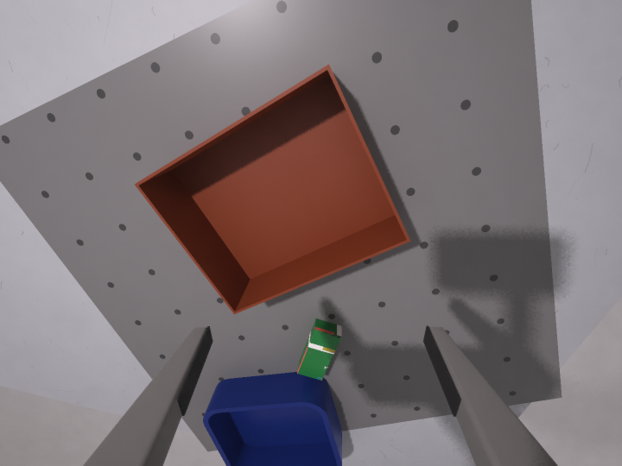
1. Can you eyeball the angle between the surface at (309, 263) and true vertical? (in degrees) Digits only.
0
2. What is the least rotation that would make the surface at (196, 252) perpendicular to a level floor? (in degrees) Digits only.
1
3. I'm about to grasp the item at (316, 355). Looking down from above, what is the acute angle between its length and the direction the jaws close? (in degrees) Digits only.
72
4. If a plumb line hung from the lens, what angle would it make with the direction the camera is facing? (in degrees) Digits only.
25
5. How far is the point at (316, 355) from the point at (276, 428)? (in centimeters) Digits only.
12.9
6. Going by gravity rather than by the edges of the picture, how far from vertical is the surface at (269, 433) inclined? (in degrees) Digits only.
90
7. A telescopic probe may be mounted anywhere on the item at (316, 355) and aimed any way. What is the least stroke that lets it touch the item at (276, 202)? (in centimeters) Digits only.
5.8
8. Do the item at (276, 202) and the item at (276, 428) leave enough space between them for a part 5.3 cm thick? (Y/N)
Y.
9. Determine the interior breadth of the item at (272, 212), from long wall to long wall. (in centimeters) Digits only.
10.3
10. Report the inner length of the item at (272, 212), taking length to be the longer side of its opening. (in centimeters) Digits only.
12.7
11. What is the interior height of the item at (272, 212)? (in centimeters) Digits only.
4.2
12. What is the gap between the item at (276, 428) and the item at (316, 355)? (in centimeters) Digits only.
0.9
